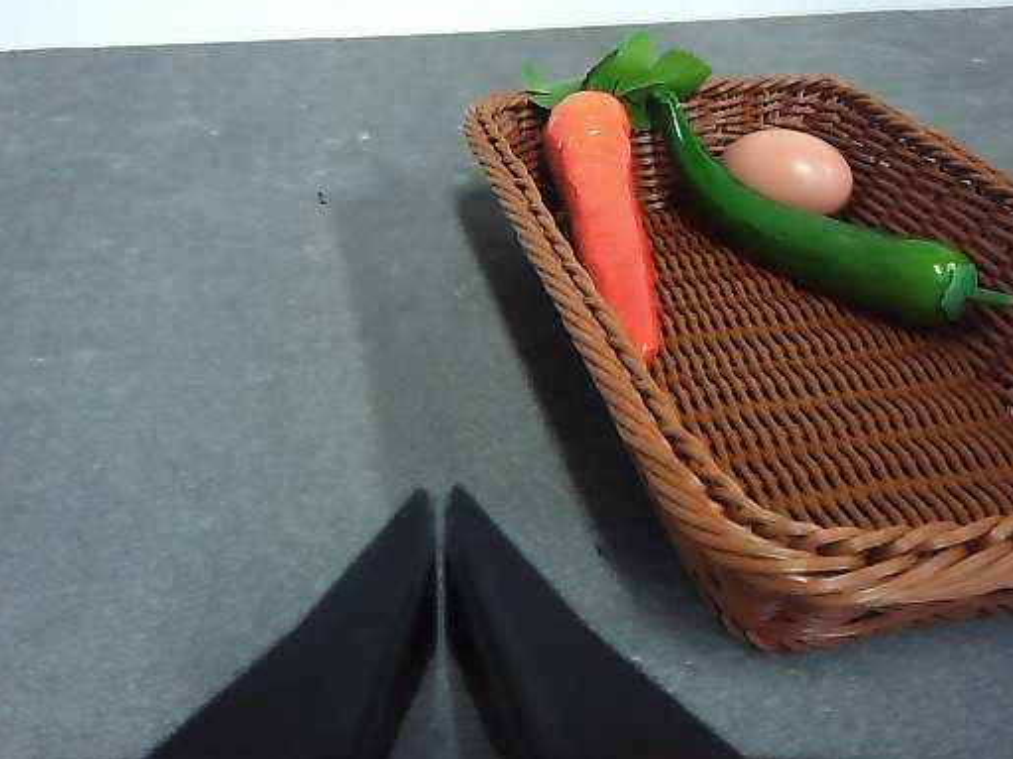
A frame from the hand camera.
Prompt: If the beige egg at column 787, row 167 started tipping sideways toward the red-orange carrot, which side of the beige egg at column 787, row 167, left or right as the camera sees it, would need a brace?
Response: Left

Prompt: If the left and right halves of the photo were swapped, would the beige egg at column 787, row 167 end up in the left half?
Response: Yes

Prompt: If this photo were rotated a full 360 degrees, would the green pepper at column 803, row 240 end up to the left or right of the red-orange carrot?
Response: Right

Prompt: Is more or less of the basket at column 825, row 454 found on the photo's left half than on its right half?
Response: Less

